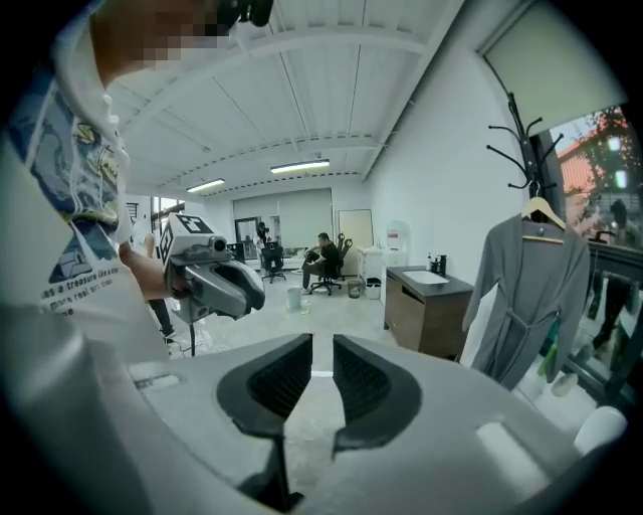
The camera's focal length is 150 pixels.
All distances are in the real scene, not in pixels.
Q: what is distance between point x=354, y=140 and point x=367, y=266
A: Around 2.24 metres, point to point.
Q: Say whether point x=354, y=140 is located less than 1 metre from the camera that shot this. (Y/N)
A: N
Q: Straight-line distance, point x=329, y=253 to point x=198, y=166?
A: Looks like 3.32 metres.
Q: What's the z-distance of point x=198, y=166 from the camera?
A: It's roughly 2.38 metres from the lens.
